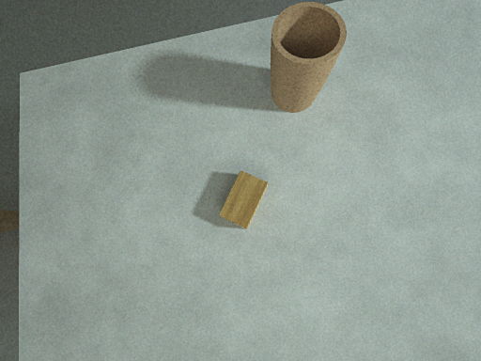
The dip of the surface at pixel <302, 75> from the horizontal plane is 89 degrees.
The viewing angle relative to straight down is 13 degrees.
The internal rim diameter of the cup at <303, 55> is 0.050 m.
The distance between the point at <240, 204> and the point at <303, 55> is 0.167 m.
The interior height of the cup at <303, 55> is 0.083 m.
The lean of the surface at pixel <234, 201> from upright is 90 degrees.
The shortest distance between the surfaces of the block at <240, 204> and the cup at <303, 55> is 0.085 m.
